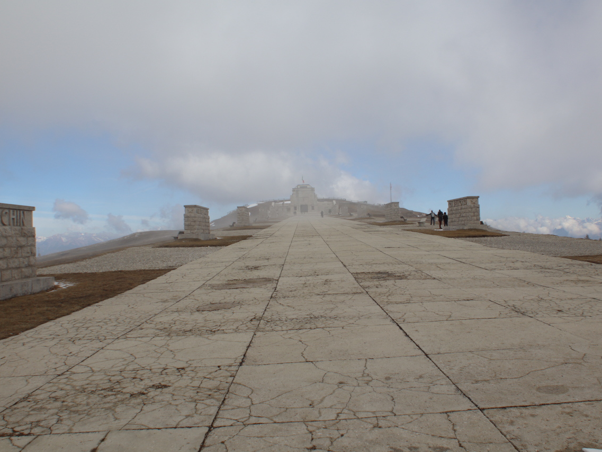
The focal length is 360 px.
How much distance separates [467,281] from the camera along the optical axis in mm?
7582

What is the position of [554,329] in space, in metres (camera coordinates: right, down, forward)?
(3.19, 1.30, 4.47)

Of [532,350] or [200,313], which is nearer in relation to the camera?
[532,350]

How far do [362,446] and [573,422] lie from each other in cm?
154

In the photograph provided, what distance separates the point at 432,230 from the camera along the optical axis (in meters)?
23.2

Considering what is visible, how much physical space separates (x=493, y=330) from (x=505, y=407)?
1.94m

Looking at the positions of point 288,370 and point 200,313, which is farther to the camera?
point 200,313

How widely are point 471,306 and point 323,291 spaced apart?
266cm

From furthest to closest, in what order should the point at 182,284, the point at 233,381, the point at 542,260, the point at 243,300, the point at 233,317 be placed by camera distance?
the point at 542,260 → the point at 182,284 → the point at 243,300 → the point at 233,317 → the point at 233,381

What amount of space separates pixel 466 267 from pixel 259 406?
781cm

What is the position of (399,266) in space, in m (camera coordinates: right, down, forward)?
(2.62, 1.09, 9.49)

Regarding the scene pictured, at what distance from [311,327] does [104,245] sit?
5514 cm

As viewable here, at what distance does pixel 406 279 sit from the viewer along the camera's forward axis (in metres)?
7.90

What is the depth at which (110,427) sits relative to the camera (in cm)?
277

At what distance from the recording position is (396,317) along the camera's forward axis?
519 centimetres

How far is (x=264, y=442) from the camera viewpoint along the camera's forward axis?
2481 mm

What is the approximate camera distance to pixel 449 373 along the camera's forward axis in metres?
3.35

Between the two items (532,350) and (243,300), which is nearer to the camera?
(532,350)

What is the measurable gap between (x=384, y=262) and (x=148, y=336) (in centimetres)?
696

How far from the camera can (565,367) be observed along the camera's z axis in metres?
3.38

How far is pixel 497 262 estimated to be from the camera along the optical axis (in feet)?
32.7

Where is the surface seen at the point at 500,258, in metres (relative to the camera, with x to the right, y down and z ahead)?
(5.95, 0.97, 10.61)

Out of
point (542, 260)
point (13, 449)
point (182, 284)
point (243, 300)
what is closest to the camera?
point (13, 449)
